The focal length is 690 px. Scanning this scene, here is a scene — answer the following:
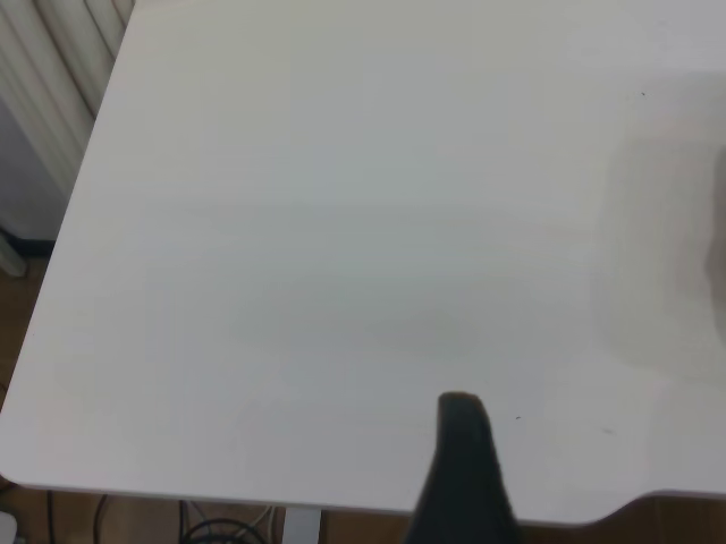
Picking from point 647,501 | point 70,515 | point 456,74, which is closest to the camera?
point 647,501

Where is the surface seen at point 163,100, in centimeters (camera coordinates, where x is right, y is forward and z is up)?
(-18.3, 62.1, 16.0)

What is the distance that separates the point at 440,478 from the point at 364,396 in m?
0.393

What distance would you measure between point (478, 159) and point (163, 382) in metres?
0.304

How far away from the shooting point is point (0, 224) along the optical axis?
1.240m

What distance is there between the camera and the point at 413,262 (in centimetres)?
53.3

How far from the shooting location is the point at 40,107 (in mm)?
735

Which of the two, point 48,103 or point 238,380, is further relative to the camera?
point 48,103

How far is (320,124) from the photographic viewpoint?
0.601 meters

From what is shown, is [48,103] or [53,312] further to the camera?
[48,103]

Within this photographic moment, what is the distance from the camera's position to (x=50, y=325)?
520mm

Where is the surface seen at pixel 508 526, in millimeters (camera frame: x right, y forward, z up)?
(17, 85, -30)

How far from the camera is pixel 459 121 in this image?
1.958 ft

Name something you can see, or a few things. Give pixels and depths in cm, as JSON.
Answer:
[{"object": "white radiator", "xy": [68, 57], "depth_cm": 72.4}, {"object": "brown floor", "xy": [14, 317], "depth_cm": 141.0}]

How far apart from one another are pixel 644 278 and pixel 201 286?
333 mm

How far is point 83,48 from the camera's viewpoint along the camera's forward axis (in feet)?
2.326

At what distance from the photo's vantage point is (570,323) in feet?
1.654

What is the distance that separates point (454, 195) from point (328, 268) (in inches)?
4.71
